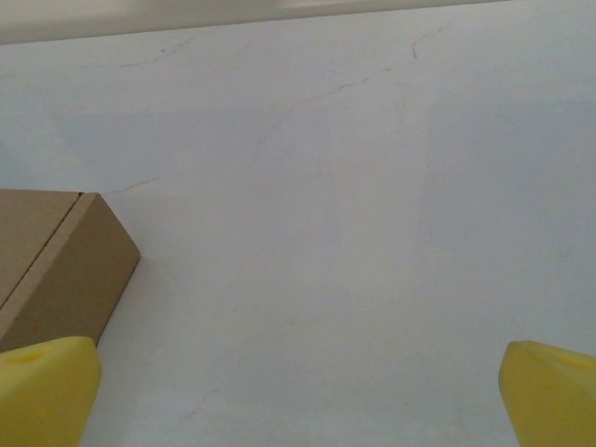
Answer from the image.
lens-to-paper box @ (42, 266) distance: 0.163 m
lens-to-point (362, 322) distance: 0.179 m
lens-to-point (65, 146) distance: 0.302 m
